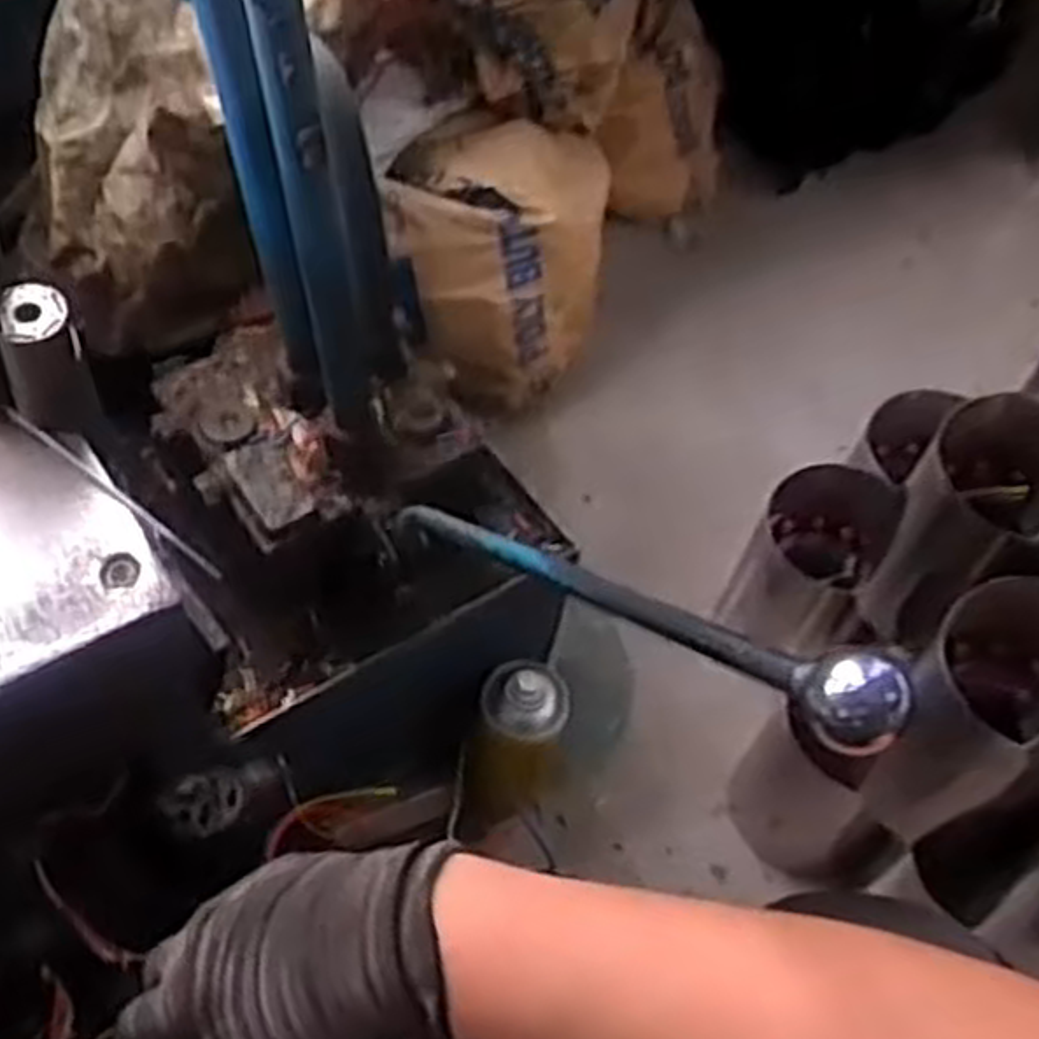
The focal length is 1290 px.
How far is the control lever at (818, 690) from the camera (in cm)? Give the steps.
Opposite edges: (401, 522), (910, 684)
True size ≈ 22.2 cm
Size in the image = sqrt((910 - 401)^2 + (684 - 522)^2) = 534 px
Distance from the camera = focal length * true size / size in the image = 1290 * 22.2 / 534 = 53.6 cm
